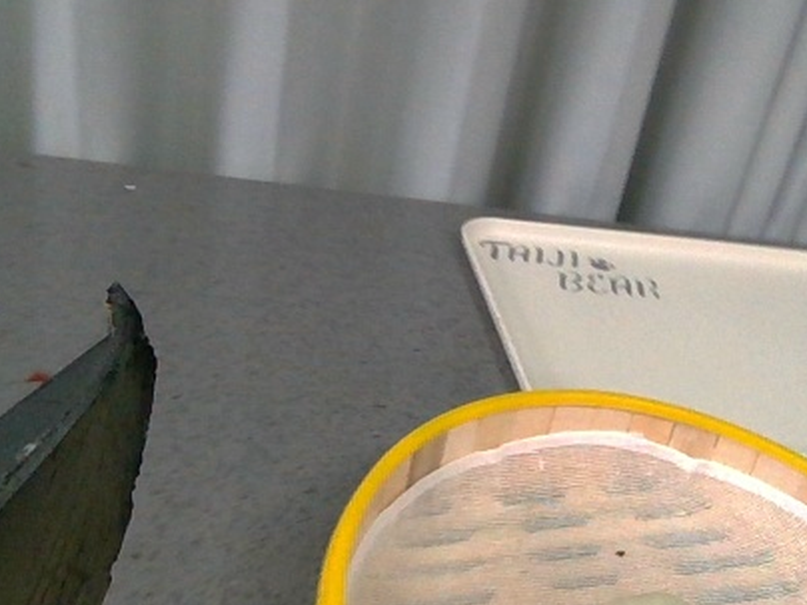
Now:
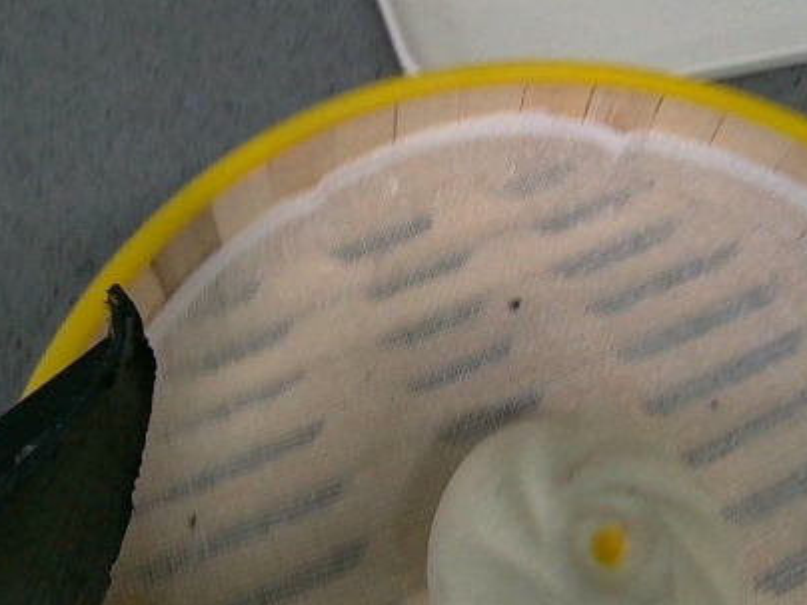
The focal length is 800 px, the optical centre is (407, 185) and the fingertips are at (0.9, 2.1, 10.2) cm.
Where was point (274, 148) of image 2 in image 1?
[482, 413]
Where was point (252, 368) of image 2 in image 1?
[448, 551]
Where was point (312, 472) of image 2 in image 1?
out of view
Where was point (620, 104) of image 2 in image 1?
[691, 438]
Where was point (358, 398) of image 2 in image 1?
[518, 584]
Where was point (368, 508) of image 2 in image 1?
out of view
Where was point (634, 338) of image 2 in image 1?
[702, 591]
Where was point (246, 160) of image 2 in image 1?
[465, 415]
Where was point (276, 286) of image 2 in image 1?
[464, 507]
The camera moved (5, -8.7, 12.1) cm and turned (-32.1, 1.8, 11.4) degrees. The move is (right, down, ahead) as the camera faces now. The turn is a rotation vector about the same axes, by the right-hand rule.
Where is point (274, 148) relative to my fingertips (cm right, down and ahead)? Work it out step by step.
Same point in image 1: (482, 413)
Lens distortion: small
With the camera's turn undone = (482, 413) rotated by (32.1, -1.8, -11.4) degrees = (455, -62)
Disparity in y = -62 - 148 = -210 px
Pixels from centre = -62 - 185 = -247 px
Depth = (focal length * move down - pixels from centre * move ahead) / disparity = (800 * (-8.7) - (-247) * 12.1) / (-210) = (-6960 - (-2988.7)) / (-210) = -3971.3 / (-210) = 18.9 cm
Right of the camera = (x - centre x) * depth / focal length = (274 - 407) * 18.9 / 800 = -3.1 cm
Down from the camera = (y - centre y) * depth / focal length = (148 - 185) * 18.9 / 800 = -0.9 cm
Offset = (right, down, depth) - fingertips = (-3.1, -0.9, 18.9) - (0.9, 2.1, 10.2) = (-4.0, -3.0, 8.7) cm
Between the fingers? no
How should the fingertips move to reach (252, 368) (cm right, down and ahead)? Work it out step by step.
Same point in image 1: (448, 551)
Lens distortion: small
With the camera's turn undone = (448, 551) rotated by (32.1, -1.8, -11.4) degrees = (443, 71)
Disparity in y = 71 - 368 = -297 px
Pixels from centre = 71 - 185 = -114 px
Depth = (focal length * move down - pixels from centre * move ahead) / disparity = (800 * (-8.7) - (-114) * 12.1) / (-297) = (-6960 - (-1379.4)) / (-297) = -5580.6 / (-297) = 18.8 cm
Right of the camera = (x - centre x) * depth / focal length = (252 - 407) * 18.8 / 800 = -3.6 cm
Down from the camera = (y - centre y) * depth / focal length = (368 - 185) * 18.8 / 800 = 4.3 cm
Offset = (right, down, depth) - fingertips = (-3.6, 4.3, 18.8) - (0.9, 2.1, 10.2) = (-4.5, 2.2, 8.6) cm
Between the fingers? no
